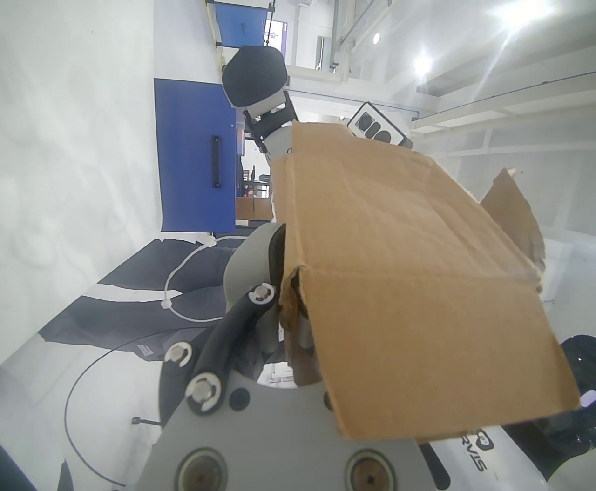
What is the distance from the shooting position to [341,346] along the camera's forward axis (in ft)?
0.201

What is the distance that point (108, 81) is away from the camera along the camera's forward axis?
31.6 cm

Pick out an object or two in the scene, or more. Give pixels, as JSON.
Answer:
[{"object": "carton", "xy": [409, 278]}]

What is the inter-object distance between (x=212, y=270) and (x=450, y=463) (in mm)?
791

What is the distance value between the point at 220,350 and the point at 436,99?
23.717 feet

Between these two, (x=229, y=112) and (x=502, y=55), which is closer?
(x=229, y=112)

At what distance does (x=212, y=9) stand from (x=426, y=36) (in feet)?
13.403

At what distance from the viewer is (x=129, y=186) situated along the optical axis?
399 millimetres

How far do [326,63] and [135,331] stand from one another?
7.496 m

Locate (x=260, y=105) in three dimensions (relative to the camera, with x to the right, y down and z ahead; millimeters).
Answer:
(-28, -131, 205)

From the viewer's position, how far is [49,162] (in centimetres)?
22.1

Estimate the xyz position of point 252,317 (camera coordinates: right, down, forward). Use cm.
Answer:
(-1.3, 2.6, 7.9)

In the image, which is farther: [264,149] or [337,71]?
[337,71]

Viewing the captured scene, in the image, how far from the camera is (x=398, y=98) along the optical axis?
5558 mm

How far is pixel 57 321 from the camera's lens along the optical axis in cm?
70.4

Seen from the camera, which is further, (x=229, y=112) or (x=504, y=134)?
(x=504, y=134)

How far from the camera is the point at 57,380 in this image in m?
0.929

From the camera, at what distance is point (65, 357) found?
1.008 meters
